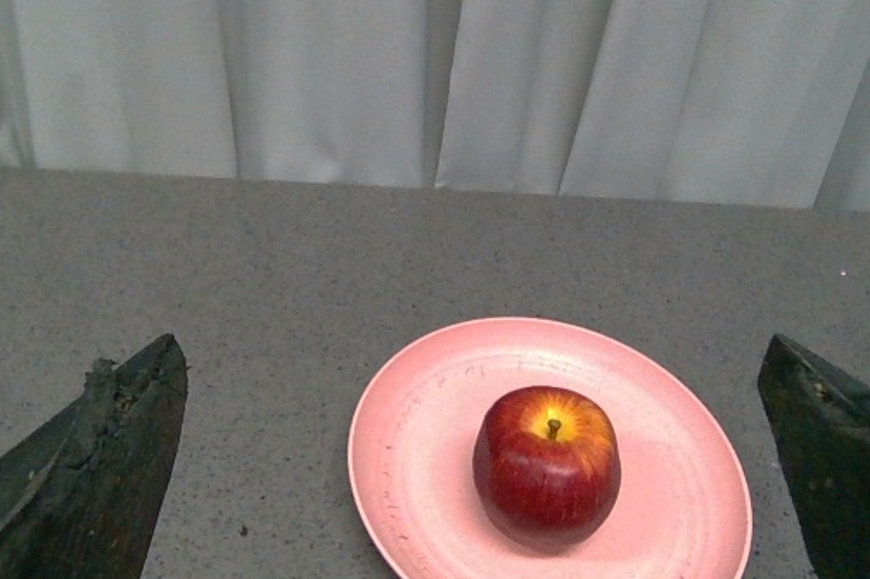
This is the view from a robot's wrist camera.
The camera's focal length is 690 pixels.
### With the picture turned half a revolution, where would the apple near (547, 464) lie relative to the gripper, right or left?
Left.

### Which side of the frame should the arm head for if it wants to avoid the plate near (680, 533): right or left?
Left.

